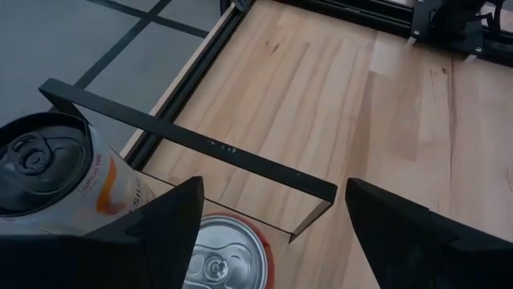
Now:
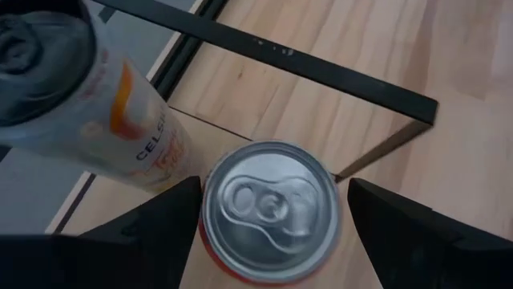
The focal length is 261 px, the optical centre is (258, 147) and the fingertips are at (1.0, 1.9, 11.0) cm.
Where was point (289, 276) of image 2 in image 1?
out of view
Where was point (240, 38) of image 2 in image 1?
[196, 139]
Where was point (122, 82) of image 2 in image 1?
[109, 174]
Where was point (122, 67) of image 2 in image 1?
[109, 162]
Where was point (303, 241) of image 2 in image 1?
out of view
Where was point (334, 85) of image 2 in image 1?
[265, 176]
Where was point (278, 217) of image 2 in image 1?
[220, 276]
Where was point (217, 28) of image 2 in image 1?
[177, 130]
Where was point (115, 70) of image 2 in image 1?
[105, 167]
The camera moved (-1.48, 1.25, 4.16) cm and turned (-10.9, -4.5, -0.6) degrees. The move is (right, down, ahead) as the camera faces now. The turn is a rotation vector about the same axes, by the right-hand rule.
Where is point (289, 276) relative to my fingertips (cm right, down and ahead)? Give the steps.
Same point in image 1: out of view, so can't triangulate
Depth ≈ 9.7 cm
Right of the camera = (x - centre x) · depth / focal length = (289 - 258) · 9.7 / 261 = 1.2 cm
Down from the camera = (y - centre y) · depth / focal length = (276 - 147) · 9.7 / 261 = 4.8 cm
From the fingertips = (right, down, depth) - fingertips = (1.2, 4.8, 9.7) - (1.0, 1.9, 11.0) = (0.2, 2.9, -1.3) cm
Between the fingers? no
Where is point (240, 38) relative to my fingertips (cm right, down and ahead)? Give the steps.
Same point in image 1: (196, 139)
Lens distortion: small
Corrected for the turn = (196, 139) rotated by (10.9, 4.5, 0.6) degrees = (216, 88)
Shift in y = 88 - 38 = 50 px
Pixels from centre = 88 - 147 = -59 px
Depth = (focal length · move down - pixels from centre · move ahead) / shift = (261 · 1.25 - (-59) · 4.16) / 50 = (326.25 - (-245.44)) / 50 = 571.69 / 50 = 11.4 cm
Right of the camera = (x - centre x) · depth / focal length = (240 - 258) · 11.4 / 261 = -0.8 cm
Down from the camera = (y - centre y) · depth / focal length = (38 - 147) · 11.4 / 261 = -4.8 cm
From the fingertips = (right, down, depth) - fingertips = (-0.8, -4.8, 11.4) - (1.0, 1.9, 11.0) = (-1.8, -6.7, 0.4) cm
Between the fingers? no
